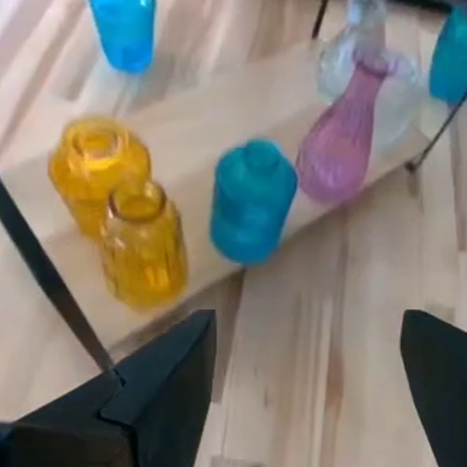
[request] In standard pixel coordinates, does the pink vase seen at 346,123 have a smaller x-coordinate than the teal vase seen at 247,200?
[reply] No
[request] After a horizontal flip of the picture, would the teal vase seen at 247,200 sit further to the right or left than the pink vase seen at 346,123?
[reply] Right
